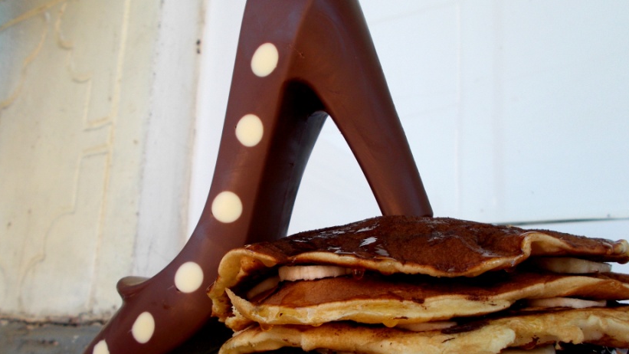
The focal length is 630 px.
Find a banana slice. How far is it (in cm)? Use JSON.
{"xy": [571, 265], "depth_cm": 18.1}
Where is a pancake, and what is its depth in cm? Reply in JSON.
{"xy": [438, 342], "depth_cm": 15.4}
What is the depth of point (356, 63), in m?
0.243
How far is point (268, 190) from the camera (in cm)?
24.4
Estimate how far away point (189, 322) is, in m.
0.236
